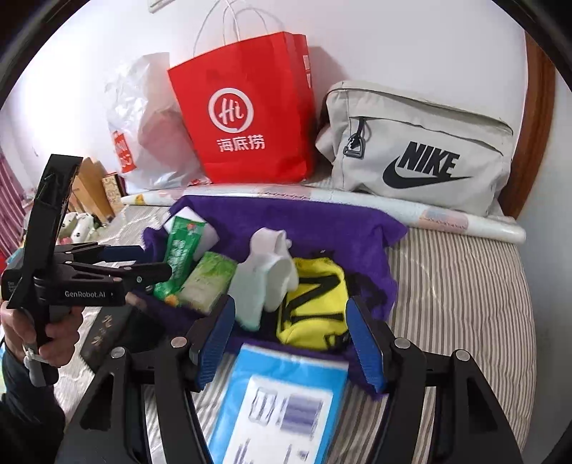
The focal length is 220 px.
Between the surface at (386,86) and the surface at (152,364), how far is it?
~14.7 in.
Compare the surface at (311,303) with the surface at (162,110): which one is closer to the camera?
The surface at (311,303).
farther from camera: the surface at (237,182) or the surface at (152,364)?
The surface at (237,182).
If I'm looking through this camera, how far away is the surface at (386,86)?
~9.3 in.
Who is nearer to the camera, the surface at (179,217) or the surface at (246,173)?
The surface at (179,217).
Give me the direct distance from the surface at (179,217) to the surface at (237,182).
~6.6 in.
